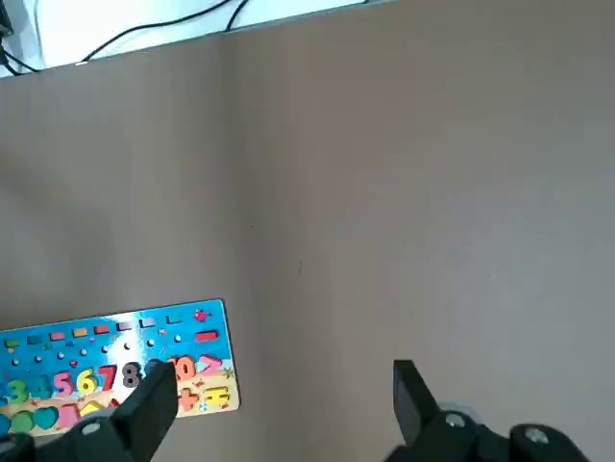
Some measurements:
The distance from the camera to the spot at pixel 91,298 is 598 mm.
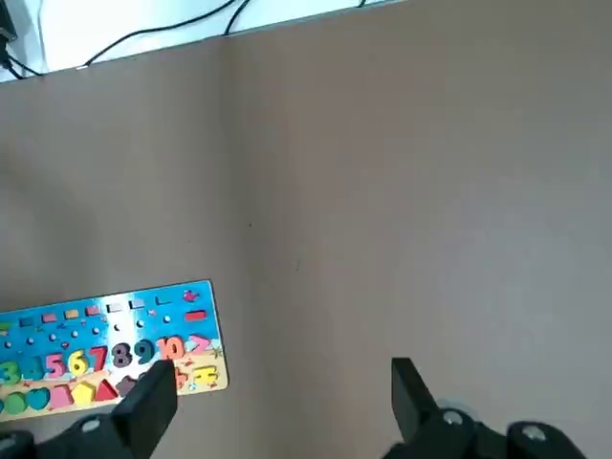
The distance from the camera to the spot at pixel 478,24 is 564 mm.
